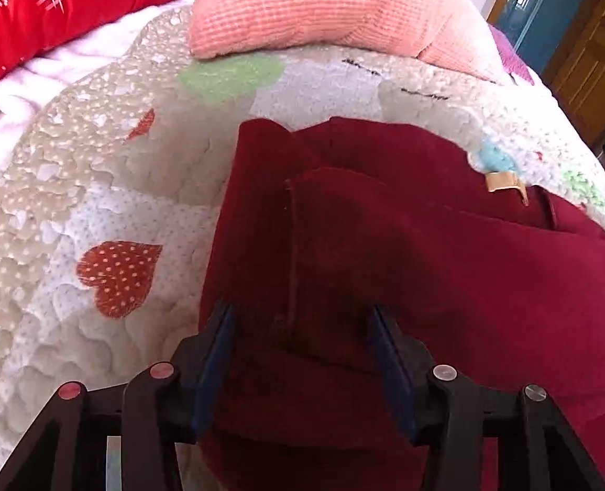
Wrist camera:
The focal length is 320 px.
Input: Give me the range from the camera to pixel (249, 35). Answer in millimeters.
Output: 226 millimeters
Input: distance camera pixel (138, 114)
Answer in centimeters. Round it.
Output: 19 centimeters
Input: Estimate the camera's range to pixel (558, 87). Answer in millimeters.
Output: 1877 millimeters
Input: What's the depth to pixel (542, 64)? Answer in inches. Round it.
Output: 81 inches
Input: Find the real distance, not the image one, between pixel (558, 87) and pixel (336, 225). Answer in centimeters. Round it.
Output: 312 centimeters
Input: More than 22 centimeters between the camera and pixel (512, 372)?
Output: no
